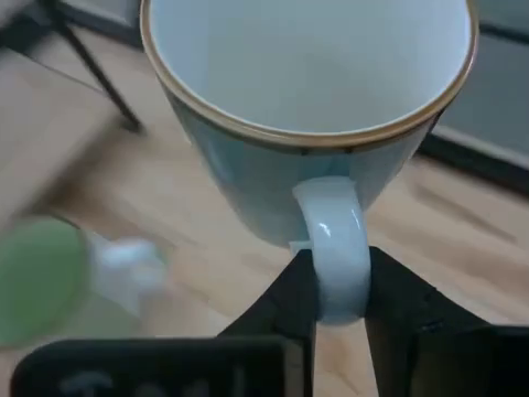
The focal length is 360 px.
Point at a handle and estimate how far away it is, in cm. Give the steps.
Position in the image: (326, 199)
Edge pixels: (322, 178), (352, 320)
Size in pixels = sqrt((352 - 322)**2 + (320 - 178)**2) = 145 px
Physical size ~ 3.9 cm
Distance = focal length * physical size / size in pixels = 360 * 3.9 / 145 = 9.7 cm
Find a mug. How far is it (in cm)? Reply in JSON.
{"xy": [312, 84], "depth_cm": 14.4}
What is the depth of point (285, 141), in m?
0.092
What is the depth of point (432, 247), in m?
0.322
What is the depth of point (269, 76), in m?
0.140
